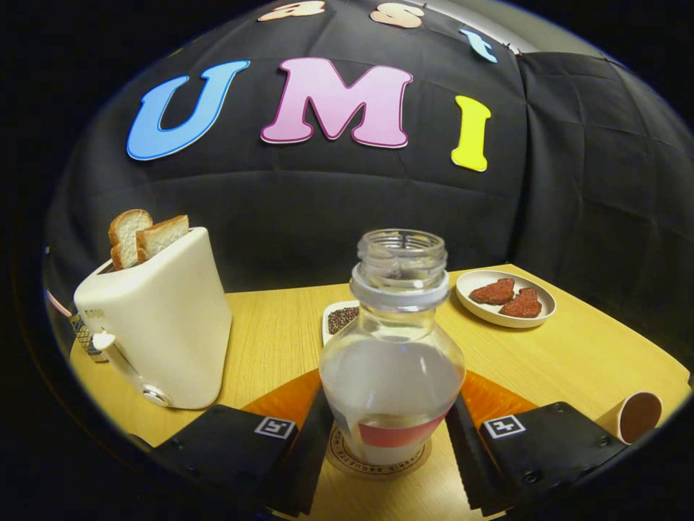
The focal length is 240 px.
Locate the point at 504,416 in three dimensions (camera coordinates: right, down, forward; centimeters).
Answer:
(5.5, 6.8, 5.5)

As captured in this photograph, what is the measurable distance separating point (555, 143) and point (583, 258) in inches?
21.95

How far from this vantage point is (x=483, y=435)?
5.0 cm

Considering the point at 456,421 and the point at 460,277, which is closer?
the point at 456,421

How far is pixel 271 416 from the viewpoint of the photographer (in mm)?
78

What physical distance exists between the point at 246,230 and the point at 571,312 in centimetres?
69.7

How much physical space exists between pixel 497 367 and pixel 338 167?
50.2cm

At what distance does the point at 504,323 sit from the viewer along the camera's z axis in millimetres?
289

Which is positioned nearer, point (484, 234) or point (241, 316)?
point (241, 316)

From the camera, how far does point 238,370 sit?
0.740 ft

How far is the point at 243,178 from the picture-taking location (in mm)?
423

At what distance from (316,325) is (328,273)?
23.9 centimetres

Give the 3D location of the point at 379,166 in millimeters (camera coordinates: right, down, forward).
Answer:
(67, -251, 505)

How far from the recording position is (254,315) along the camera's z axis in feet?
1.146

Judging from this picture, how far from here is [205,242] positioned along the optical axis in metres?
0.267

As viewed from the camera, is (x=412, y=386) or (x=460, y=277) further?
(x=460, y=277)

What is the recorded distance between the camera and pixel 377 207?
0.539 meters

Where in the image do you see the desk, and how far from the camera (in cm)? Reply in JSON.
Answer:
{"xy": [575, 362], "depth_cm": 18.2}
